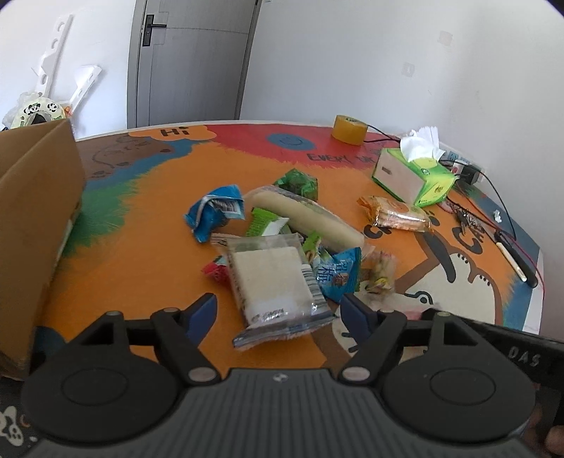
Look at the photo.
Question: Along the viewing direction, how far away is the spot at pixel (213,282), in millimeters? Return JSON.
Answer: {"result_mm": 199}

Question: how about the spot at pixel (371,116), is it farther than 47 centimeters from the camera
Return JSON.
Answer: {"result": true}

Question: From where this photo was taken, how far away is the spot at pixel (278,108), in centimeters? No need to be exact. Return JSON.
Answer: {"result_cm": 147}

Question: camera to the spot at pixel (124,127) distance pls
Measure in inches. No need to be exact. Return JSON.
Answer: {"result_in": 59}

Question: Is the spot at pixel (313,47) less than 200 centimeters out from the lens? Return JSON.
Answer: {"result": true}

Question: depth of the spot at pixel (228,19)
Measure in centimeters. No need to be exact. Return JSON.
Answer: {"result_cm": 135}

